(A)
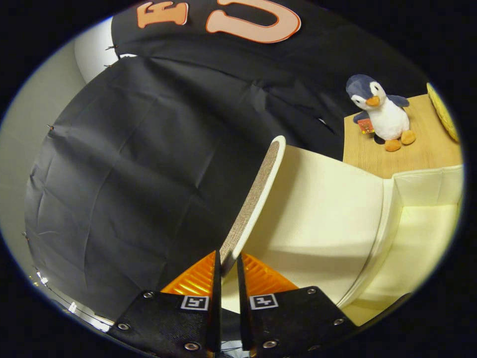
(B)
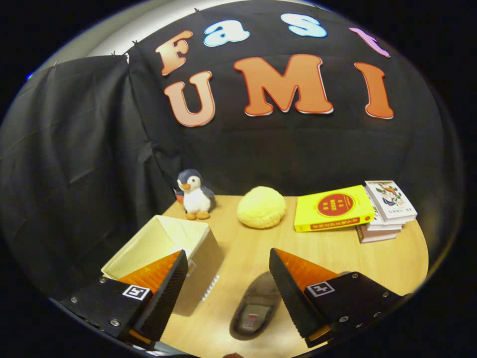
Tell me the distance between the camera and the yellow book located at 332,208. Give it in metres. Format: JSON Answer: {"answer_m": 0.464}
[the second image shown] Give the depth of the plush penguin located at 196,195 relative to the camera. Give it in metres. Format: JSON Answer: {"answer_m": 0.618}
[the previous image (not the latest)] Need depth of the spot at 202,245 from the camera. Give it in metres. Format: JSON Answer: {"answer_m": 0.587}
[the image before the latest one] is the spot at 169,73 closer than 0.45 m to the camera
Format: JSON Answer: {"answer": false}
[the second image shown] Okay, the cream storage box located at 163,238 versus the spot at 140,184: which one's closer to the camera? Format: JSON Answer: {"answer": "cream storage box located at 163,238"}
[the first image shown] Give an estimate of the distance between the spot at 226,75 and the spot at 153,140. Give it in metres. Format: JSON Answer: {"answer_m": 0.493}
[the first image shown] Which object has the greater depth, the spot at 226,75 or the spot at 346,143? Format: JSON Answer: {"answer": "spot at 226,75"}
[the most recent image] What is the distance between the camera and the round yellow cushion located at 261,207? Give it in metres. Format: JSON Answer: {"answer_m": 0.496}
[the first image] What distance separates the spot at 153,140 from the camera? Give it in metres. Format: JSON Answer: {"answer_m": 0.594}
